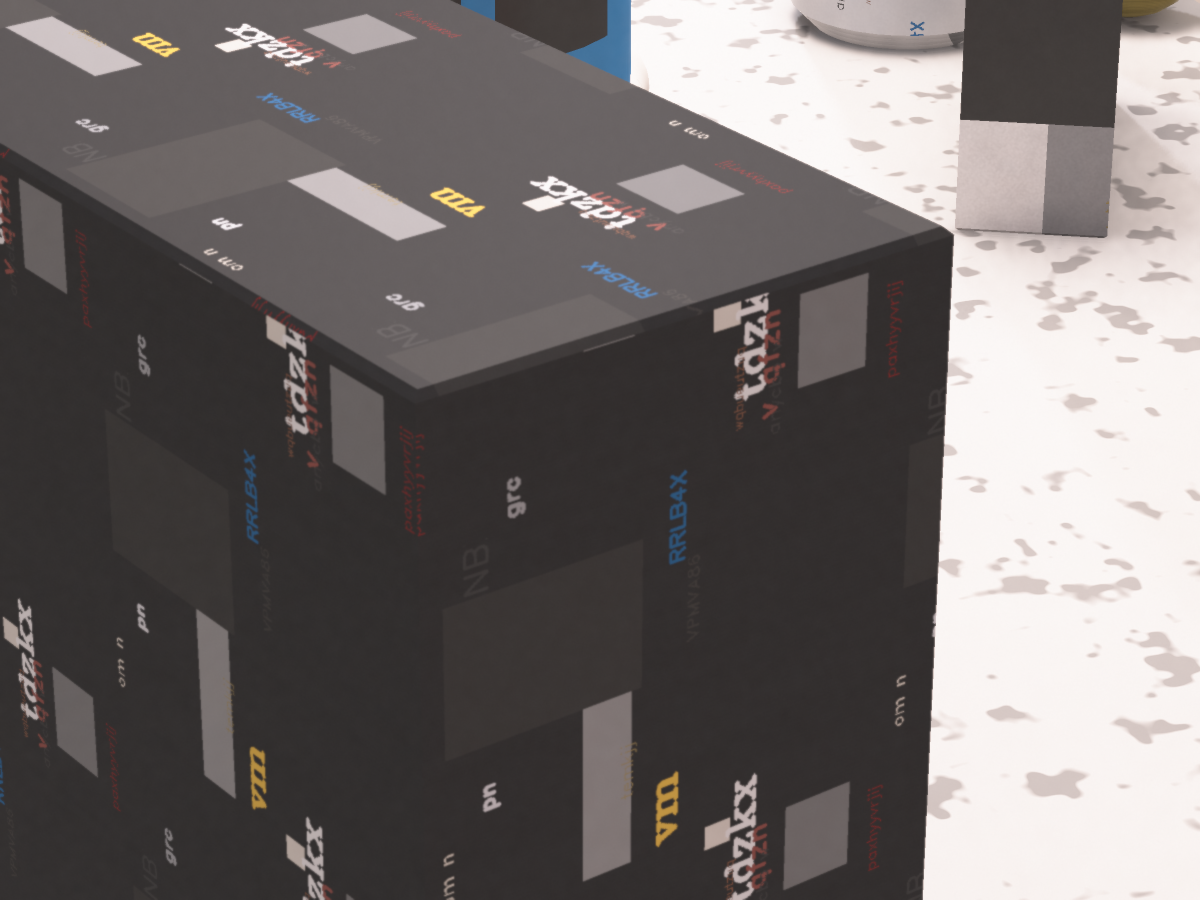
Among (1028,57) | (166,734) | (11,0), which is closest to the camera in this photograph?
(166,734)

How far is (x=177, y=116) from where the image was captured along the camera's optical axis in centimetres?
36.9

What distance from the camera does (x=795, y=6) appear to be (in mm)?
1025

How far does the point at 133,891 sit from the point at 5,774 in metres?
0.026

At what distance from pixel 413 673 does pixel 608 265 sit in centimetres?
4.1

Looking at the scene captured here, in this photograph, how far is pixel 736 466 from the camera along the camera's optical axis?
0.339 meters

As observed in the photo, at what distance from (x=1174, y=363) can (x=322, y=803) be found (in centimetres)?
51.5

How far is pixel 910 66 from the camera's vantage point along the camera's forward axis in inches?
39.44

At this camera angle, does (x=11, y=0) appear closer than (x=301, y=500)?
No

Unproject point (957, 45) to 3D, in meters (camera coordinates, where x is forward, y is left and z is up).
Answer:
(1.016, -0.095, 0.108)

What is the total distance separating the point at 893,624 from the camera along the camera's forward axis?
1.179ft

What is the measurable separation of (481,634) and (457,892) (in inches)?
0.99

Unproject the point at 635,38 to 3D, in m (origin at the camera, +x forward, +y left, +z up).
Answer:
(1.021, -0.009, 0.110)

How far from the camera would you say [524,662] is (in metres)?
0.331

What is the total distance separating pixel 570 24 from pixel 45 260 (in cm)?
46.3

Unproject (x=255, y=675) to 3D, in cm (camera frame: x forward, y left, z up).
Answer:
(34.8, 3.1, -2.1)

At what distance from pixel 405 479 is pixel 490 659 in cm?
2.0

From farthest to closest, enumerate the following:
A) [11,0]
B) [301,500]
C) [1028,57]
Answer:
[1028,57], [11,0], [301,500]

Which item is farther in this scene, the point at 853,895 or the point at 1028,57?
the point at 1028,57

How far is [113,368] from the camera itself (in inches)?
13.97

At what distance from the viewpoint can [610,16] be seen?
0.827 metres

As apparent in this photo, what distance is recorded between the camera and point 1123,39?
1.021 m

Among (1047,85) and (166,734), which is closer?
(166,734)
